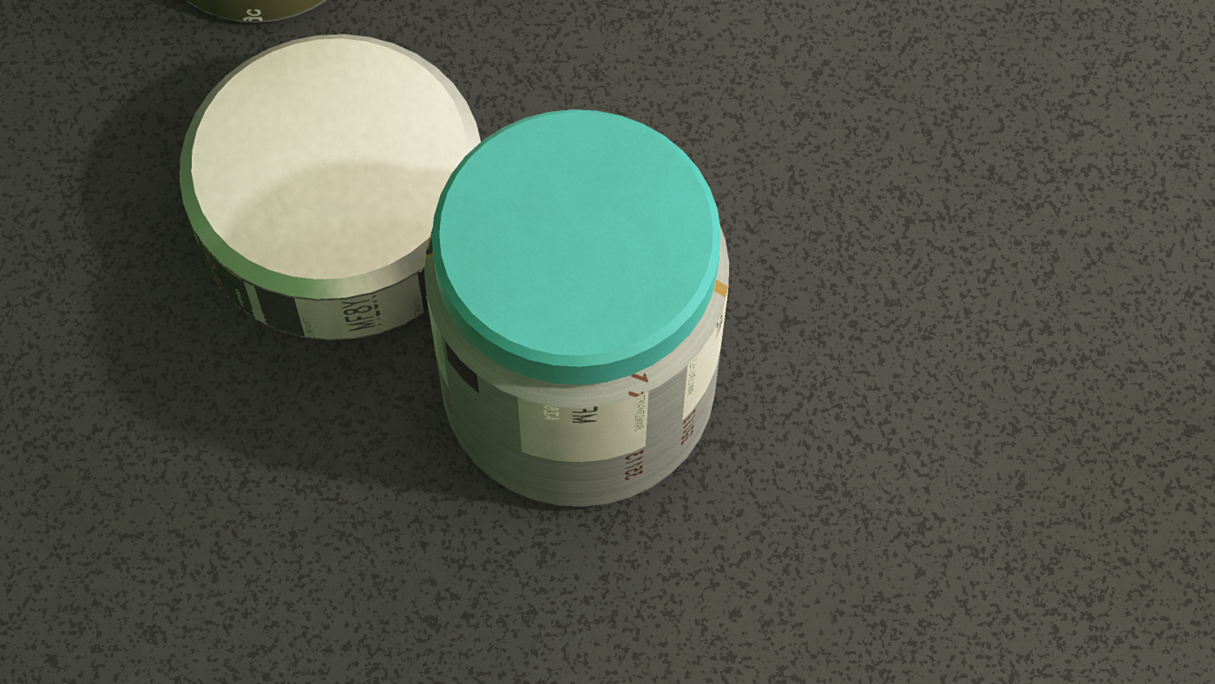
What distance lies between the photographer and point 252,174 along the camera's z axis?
0.609m

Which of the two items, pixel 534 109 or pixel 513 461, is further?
pixel 534 109

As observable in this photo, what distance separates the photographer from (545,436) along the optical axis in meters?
0.556

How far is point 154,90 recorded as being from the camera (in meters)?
0.661

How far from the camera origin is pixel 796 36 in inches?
26.39

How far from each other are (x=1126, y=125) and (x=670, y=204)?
187 millimetres

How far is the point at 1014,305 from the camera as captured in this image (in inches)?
24.91

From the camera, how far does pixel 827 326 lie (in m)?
0.630

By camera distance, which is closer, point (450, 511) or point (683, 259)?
point (683, 259)

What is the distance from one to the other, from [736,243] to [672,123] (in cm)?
4.4

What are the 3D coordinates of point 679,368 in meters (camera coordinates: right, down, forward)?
(0.018, 0.007, 0.541)

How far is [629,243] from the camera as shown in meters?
0.533

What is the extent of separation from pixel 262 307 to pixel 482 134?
3.52 inches

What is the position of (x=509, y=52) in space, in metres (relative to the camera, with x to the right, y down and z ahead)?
(-0.030, -0.088, 0.667)

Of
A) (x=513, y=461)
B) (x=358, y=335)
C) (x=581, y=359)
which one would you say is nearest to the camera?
(x=581, y=359)

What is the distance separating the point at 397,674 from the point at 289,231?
0.124m

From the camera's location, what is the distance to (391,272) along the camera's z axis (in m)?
0.599
